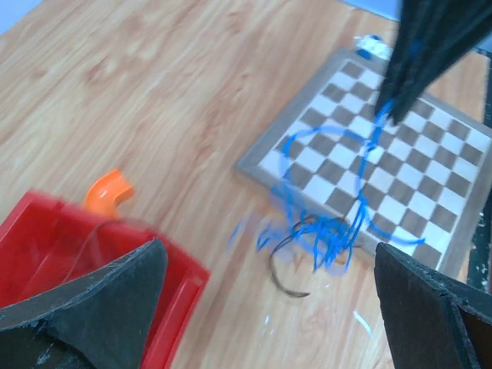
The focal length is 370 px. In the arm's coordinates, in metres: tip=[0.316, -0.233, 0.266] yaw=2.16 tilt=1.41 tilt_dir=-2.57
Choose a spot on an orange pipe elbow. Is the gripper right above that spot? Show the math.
Orange pipe elbow: at (110, 190)
Where the gripper would land: (246, 348)
Error right in the image ≈ -0.160 m
Error up in the image ≈ 0.161 m
Image right, in the arm's axes = (cos(yaw), sin(yaw)) = (cos(2.16), sin(2.16)) = (-0.556, 0.831)
Image up, in the arm's axes = (-sin(yaw), cos(yaw)) = (-0.831, -0.556)
Move = error right · image right + error up · image up = -0.160 · (-0.556, 0.831) + 0.161 · (-0.831, -0.556) = (-0.045, -0.222) m
Target = tip + move = (0.316, -0.233) + (-0.045, -0.222) = (0.271, -0.455) m
Distance to move = √((-0.045)² + (-0.222)²) = 0.227 m
Lined up (within 0.02 m)? 0.227 ≥ 0.02, so no
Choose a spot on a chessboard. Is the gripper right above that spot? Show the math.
Chessboard: at (433, 161)
Where the gripper would land: (246, 348)
Error right in the image ≈ 0.242 m
Error up in the image ≈ 0.238 m
Image right, in the arm's axes = (cos(yaw), sin(yaw)) = (cos(2.16), sin(2.16)) = (-0.556, 0.831)
Image up, in the arm's axes = (-sin(yaw), cos(yaw)) = (-0.831, -0.556)
Move = error right · image right + error up · image up = 0.242 · (-0.556, 0.831) + 0.238 · (-0.831, -0.556) = (-0.332, 0.069) m
Target = tip + move = (0.316, -0.233) + (-0.332, 0.069) = (-0.016, -0.164) m
Distance to move = √((-0.332)² + 0.069²) = 0.339 m
Lined up (within 0.02 m)? 0.339 ≥ 0.02, so no
